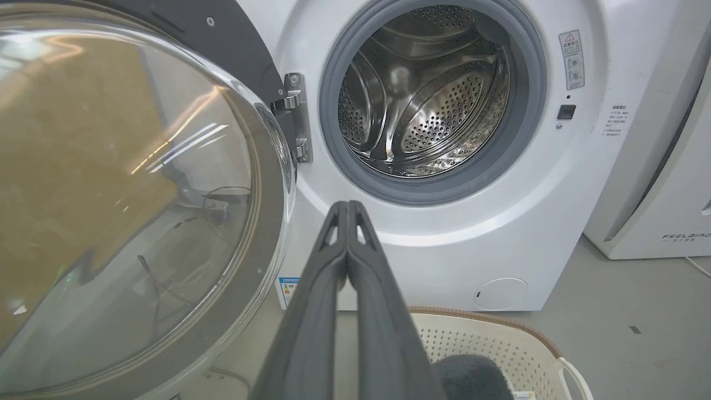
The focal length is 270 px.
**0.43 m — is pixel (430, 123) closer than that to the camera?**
No.

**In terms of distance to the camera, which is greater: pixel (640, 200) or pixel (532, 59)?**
Pixel (640, 200).

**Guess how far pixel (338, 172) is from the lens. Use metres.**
0.470 m.

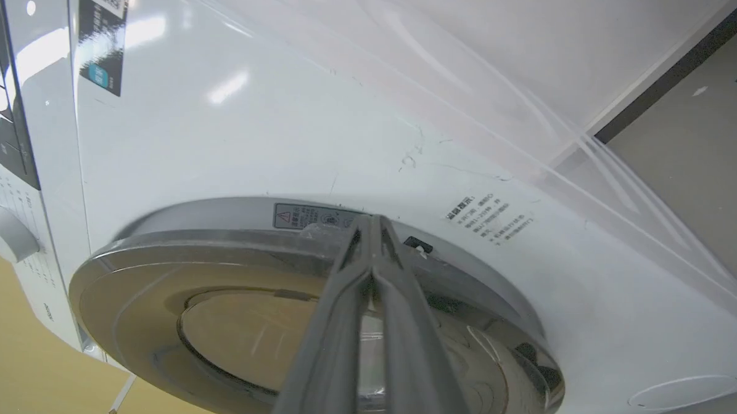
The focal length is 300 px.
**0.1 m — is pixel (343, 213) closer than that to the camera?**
No.

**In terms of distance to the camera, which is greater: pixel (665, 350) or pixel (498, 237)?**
Pixel (665, 350).

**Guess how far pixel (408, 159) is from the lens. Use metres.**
0.167 m.

